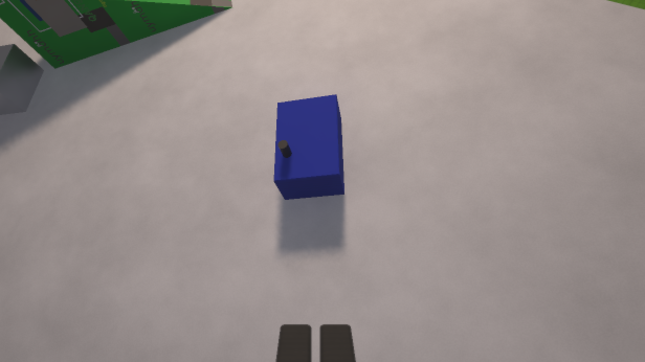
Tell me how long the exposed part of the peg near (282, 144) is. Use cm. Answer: approximately 1.1 centimetres
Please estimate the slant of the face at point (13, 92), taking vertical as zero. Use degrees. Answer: approximately 0 degrees
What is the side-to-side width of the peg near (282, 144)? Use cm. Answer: approximately 0.6 centimetres
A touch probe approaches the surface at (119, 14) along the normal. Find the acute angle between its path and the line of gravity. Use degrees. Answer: approximately 90 degrees
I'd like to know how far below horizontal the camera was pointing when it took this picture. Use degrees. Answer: approximately 59 degrees
